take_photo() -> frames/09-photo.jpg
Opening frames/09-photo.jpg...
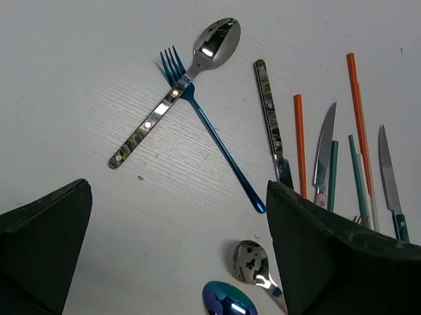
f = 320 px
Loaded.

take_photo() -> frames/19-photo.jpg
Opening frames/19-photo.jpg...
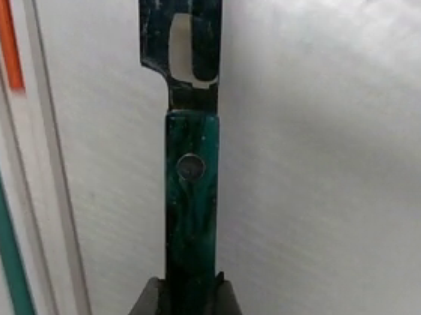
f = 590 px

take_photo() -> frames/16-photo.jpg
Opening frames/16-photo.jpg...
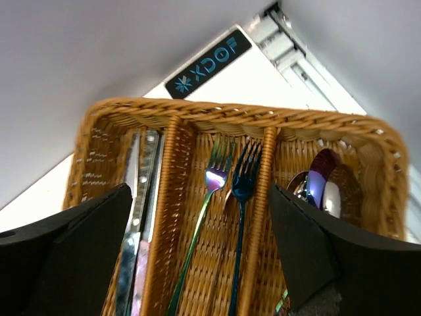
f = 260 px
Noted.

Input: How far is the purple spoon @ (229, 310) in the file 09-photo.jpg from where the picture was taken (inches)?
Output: approx. 13.4 inches
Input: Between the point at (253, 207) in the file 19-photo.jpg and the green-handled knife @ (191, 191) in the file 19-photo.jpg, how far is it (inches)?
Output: approx. 2.3 inches
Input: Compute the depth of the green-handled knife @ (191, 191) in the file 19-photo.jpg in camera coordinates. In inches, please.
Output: approx. 4.9 inches
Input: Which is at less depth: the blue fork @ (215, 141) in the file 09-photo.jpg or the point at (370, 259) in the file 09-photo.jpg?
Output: the point at (370, 259) in the file 09-photo.jpg
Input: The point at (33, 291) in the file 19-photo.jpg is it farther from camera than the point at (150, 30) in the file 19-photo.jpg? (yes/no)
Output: yes
